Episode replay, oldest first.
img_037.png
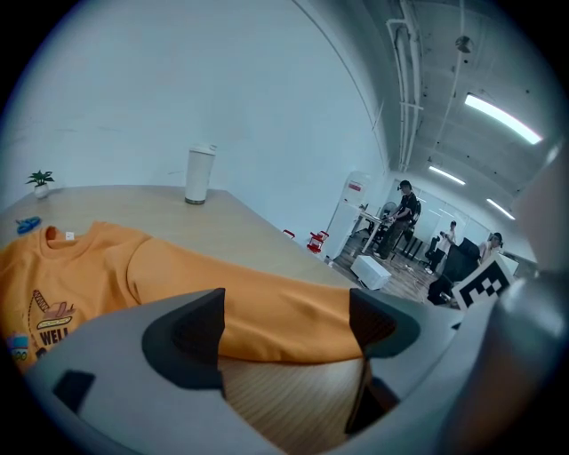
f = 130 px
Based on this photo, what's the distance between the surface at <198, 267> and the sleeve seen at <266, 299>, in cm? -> 11cm
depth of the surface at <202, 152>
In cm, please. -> 32cm
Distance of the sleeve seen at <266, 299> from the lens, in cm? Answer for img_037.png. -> 17cm
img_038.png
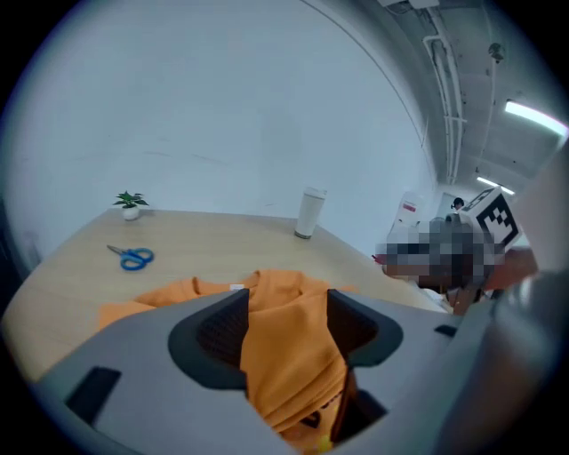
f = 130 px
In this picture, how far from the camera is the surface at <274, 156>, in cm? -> 56cm
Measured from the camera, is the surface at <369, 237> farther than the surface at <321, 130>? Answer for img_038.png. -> yes
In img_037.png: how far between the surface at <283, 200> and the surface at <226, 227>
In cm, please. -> 74cm
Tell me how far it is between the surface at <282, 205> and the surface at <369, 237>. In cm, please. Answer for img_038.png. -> 117cm
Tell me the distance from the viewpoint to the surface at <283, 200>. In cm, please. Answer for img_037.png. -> 102cm
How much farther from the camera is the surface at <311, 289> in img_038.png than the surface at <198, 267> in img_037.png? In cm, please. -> 5cm
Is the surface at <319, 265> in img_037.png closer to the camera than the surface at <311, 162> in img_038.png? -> yes
